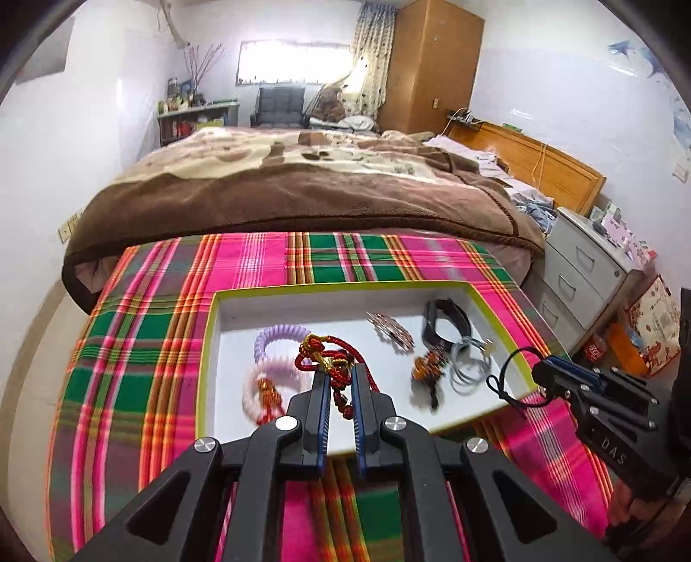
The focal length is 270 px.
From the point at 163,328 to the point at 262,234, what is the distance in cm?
19.9

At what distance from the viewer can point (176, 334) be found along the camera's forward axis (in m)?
0.220

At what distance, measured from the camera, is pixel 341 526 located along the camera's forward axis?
128 millimetres

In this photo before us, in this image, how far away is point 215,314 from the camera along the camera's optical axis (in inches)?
8.63

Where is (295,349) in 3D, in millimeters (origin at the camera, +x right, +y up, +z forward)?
(-41, -42, 228)

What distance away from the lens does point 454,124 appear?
172.3cm

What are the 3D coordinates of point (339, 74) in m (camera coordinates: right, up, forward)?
(-0.032, 2.299, 1.946)

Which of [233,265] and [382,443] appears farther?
[233,265]

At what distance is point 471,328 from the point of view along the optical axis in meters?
0.279

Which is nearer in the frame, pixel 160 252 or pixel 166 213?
pixel 160 252

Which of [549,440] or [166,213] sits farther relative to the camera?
[166,213]

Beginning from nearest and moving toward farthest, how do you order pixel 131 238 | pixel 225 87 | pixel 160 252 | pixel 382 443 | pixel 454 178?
pixel 382 443, pixel 160 252, pixel 131 238, pixel 454 178, pixel 225 87

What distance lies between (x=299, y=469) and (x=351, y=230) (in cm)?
64.9

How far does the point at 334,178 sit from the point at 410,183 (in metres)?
0.282

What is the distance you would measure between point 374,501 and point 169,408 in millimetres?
170

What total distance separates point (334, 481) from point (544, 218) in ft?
4.181

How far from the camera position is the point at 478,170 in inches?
46.33

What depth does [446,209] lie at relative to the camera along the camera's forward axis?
736mm

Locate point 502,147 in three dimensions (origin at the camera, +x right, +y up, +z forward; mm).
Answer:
(1094, 1064, 1345)

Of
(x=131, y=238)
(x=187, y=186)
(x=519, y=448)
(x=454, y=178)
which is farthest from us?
(x=454, y=178)

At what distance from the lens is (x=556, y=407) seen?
0.204 metres

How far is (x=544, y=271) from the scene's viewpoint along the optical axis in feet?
2.808

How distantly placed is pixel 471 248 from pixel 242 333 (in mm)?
393
